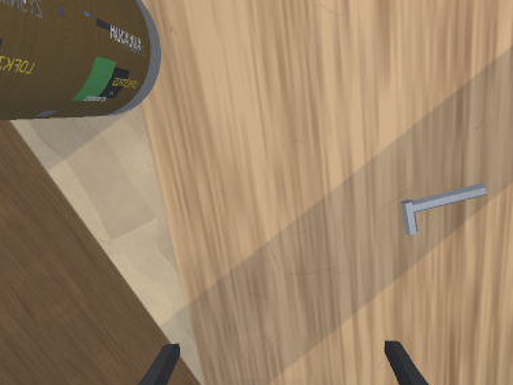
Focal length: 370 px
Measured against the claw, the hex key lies right.
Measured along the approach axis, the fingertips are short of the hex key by 7.9 centimeters.
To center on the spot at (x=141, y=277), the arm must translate left.
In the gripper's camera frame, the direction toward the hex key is up.
